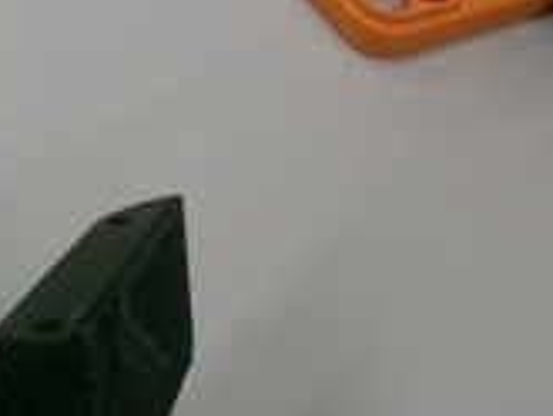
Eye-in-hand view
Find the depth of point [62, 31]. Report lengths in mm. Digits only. 237
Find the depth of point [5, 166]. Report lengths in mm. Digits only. 201
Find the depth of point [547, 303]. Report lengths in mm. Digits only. 200
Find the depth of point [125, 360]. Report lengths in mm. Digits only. 80
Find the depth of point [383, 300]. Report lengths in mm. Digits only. 192
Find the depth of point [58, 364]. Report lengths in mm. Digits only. 70
